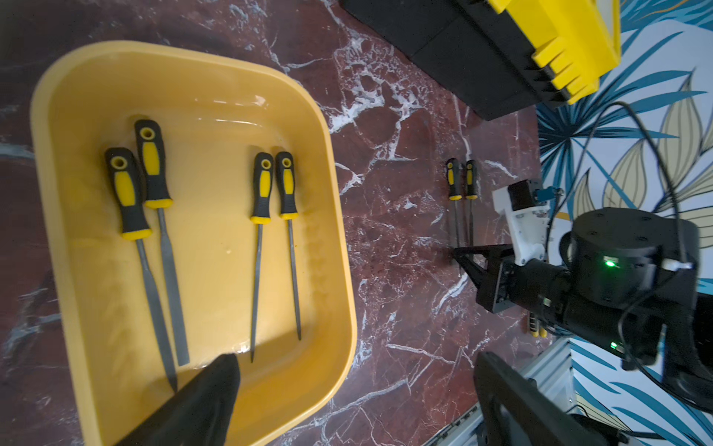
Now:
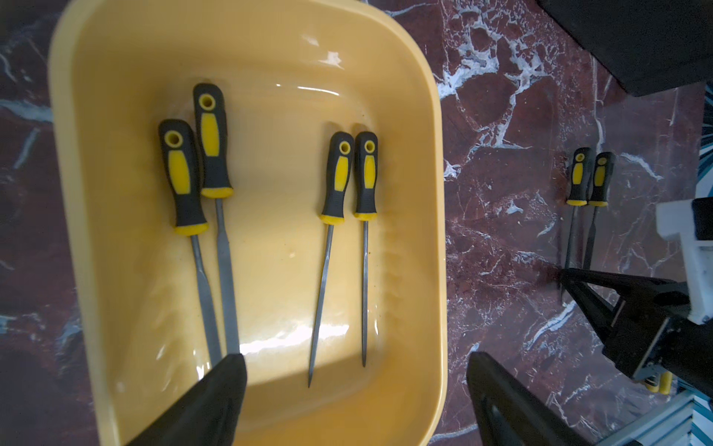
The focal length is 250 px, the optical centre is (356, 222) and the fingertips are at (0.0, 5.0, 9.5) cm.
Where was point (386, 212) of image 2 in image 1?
[305, 211]
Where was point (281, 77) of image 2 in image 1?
[208, 113]
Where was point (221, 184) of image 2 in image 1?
[162, 197]
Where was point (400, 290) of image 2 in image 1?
[322, 270]
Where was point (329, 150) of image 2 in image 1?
[254, 166]
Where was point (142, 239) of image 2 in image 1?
[91, 245]
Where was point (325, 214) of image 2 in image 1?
[254, 216]
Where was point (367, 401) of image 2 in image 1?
[303, 363]
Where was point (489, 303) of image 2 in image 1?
[400, 279]
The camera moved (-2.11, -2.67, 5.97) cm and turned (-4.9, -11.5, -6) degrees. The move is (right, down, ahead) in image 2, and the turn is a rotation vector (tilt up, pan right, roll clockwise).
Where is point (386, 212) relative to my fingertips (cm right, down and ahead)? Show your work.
Match in image 1: (305, 211)
Lens distortion: small
Corrected for the turn = (305, 211) rotated by (4.9, 11.5, 6) degrees = (358, 187)
Parallax in x = 358 - 386 = -28 px
Pixels from centre = 358 - 356 = 2 px
Depth = (focal length × move right - pixels from centre × move ahead) / parallax = (250 × (-2.11) - 2 × 5.97) / (-28) = (-527.5 - 11.94) / (-28) = -539.44 / (-28) = 19.3 cm
Right of the camera = (x - centre x) × depth / focal length = (386 - 356) × 19.3 / 250 = 2.3 cm
Down from the camera = (y - centre y) × depth / focal length = (212 - 222) × 19.3 / 250 = -0.8 cm
From the fingertips = (right, down, depth) - fingertips = (2.3, -0.8, 19.3) - (0.0, 5.0, 9.5) = (2.3, -5.8, 9.8) cm
Between the fingers? no
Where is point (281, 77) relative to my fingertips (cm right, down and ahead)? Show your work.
Match in image 1: (208, 113)
Lens distortion: small
Corrected for the turn = (208, 113) rotated by (4.9, 11.5, 6) degrees = (277, 86)
Parallax in y = 86 - 77 = 9 px, too small to triangulate
Estimated depth ≈ 16.3 cm
Right of the camera ≈ -4.9 cm
Down from the camera ≈ -8.8 cm
From the fingertips = (right, down, depth) - fingertips = (-4.9, -8.8, 16.3) - (0.0, 5.0, 9.5) = (-4.9, -13.8, 6.8) cm
Between the fingers? no
